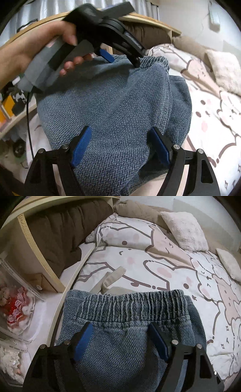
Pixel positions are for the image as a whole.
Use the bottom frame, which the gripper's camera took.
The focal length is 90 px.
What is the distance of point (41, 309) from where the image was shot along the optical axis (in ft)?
0.655

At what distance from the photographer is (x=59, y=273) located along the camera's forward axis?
0.234m

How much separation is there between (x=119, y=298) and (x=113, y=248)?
33.5cm

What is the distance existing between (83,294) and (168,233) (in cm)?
73.1

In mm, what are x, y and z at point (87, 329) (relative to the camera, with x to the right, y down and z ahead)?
(-34, 32, 89)

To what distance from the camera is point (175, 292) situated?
110mm

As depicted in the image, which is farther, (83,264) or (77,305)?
(83,264)

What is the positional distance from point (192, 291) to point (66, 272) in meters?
0.470

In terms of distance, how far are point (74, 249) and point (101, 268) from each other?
0.437 feet

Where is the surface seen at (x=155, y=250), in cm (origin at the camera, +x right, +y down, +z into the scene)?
(16.1, -22.0, 35.5)

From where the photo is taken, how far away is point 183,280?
0.300 m

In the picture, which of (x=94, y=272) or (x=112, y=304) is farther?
(x=94, y=272)

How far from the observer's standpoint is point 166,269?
322mm

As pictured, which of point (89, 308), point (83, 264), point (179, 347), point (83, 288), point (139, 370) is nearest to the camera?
point (179, 347)

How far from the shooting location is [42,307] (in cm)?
20.3

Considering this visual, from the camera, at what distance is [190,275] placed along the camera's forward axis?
0.315m

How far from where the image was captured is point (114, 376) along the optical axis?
0.076 meters
